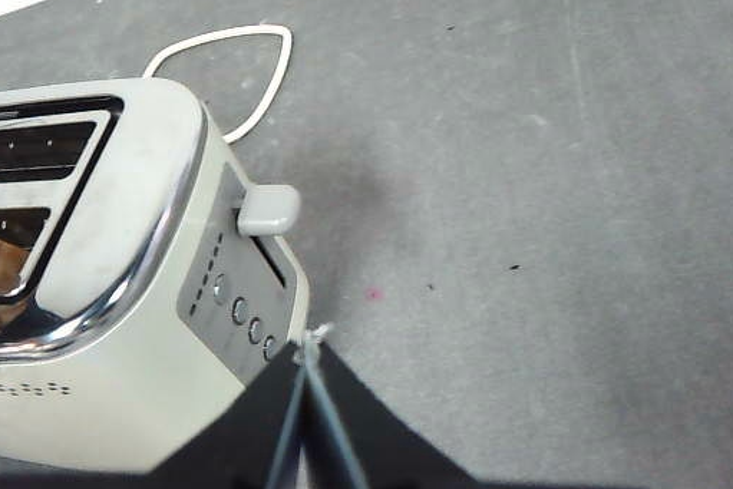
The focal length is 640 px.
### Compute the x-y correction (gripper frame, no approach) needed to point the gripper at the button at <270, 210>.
Left 0.022 meters and down 0.032 meters.

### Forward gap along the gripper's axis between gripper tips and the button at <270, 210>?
0.177 meters.

